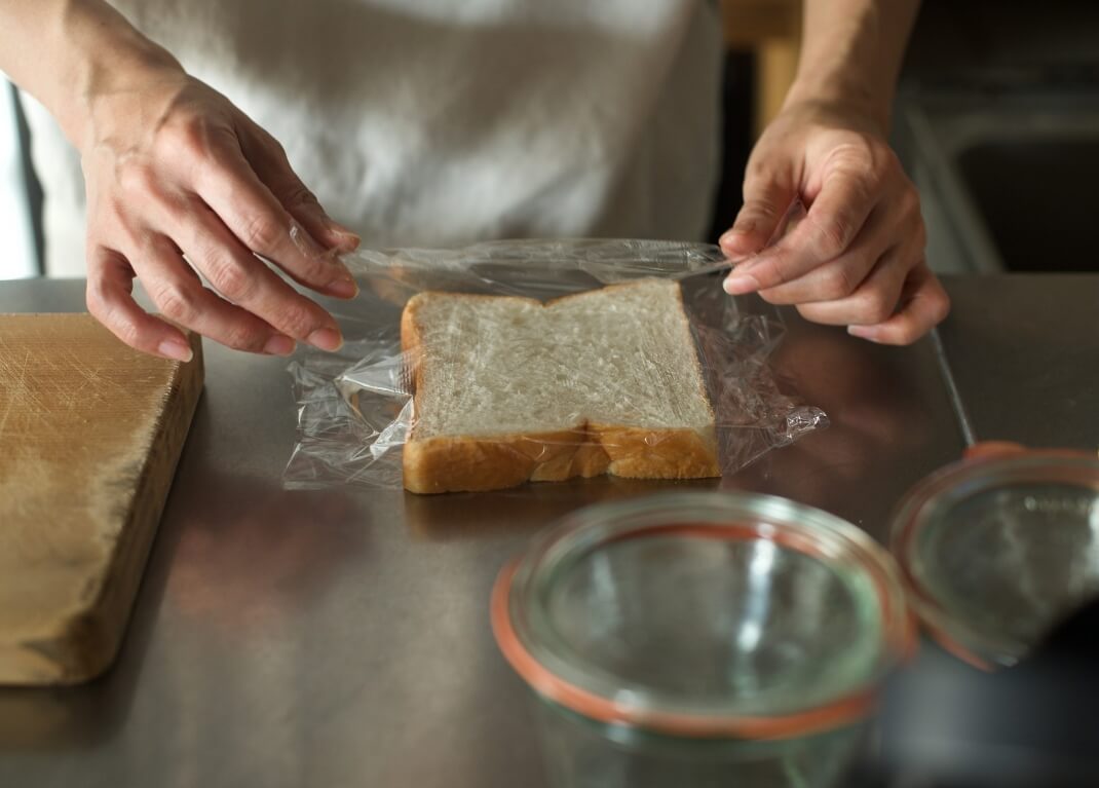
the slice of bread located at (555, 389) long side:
11.5 centimeters
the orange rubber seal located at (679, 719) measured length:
10.7 centimeters
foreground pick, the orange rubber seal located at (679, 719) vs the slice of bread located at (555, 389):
the orange rubber seal
